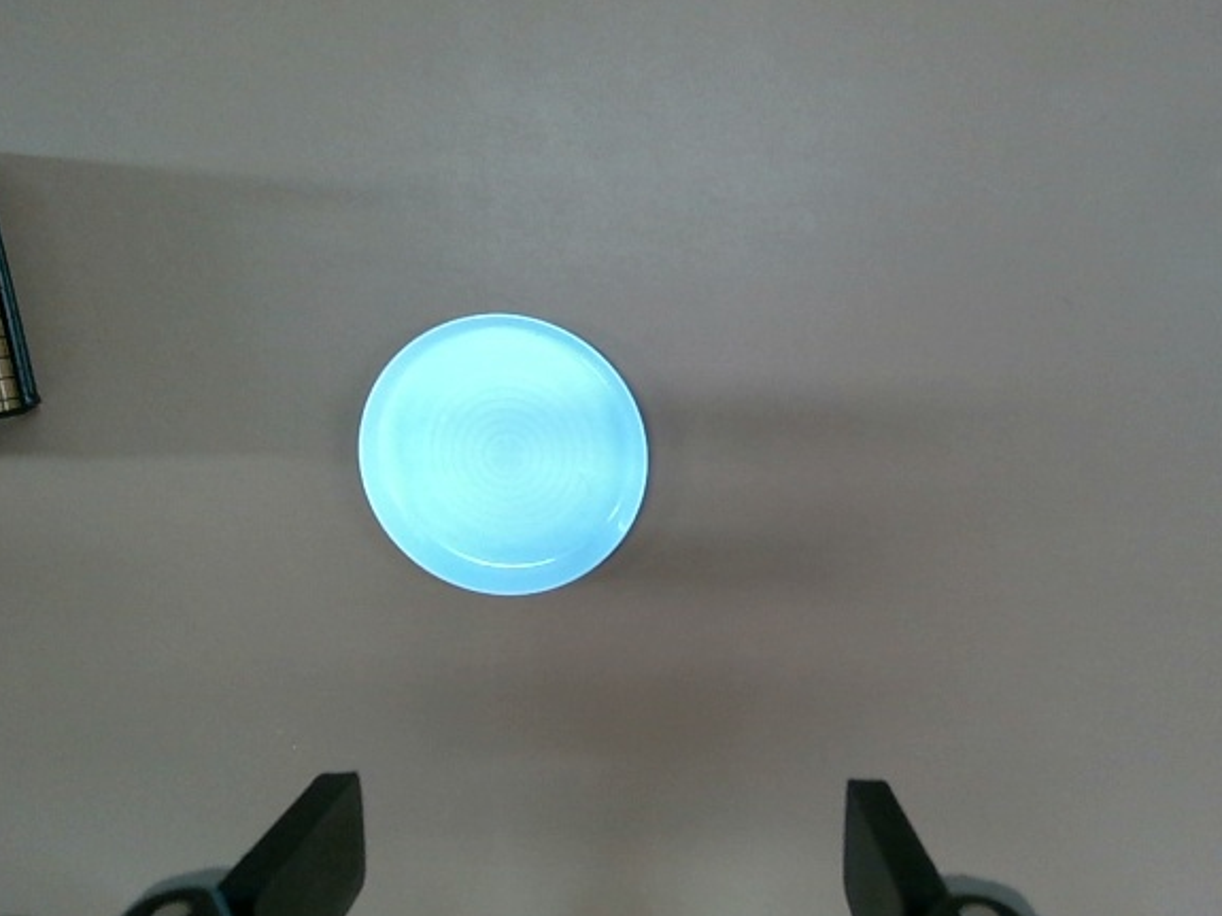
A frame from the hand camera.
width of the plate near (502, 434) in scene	0.187 m.
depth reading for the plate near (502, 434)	0.537 m.
